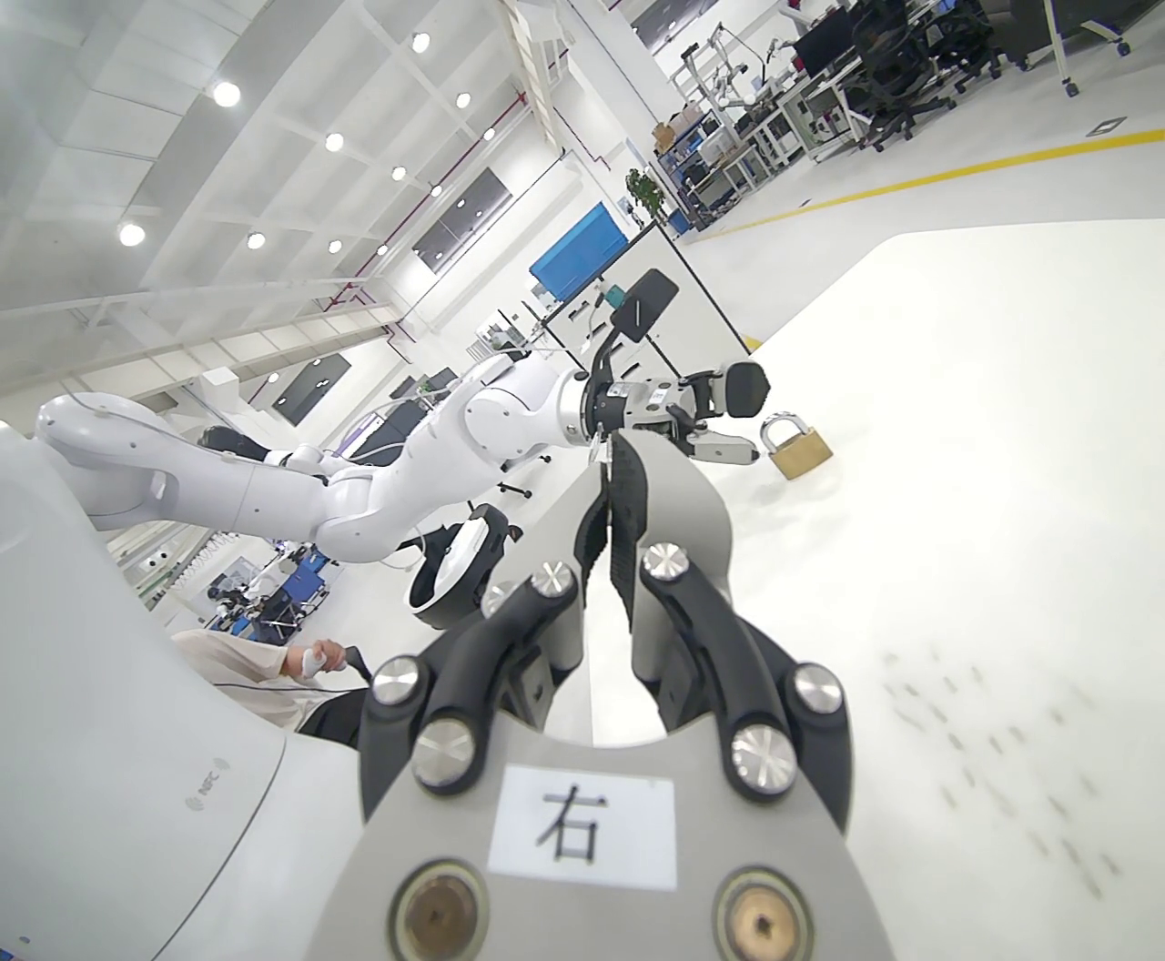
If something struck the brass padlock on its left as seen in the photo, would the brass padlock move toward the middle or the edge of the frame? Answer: The edge.
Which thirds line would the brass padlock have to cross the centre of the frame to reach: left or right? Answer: Left.
